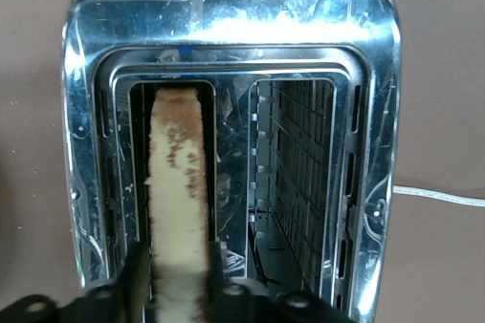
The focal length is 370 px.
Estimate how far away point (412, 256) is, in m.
0.381
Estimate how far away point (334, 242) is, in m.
0.185
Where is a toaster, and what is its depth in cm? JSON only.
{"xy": [281, 31], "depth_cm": 15.3}
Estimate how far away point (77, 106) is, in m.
0.160
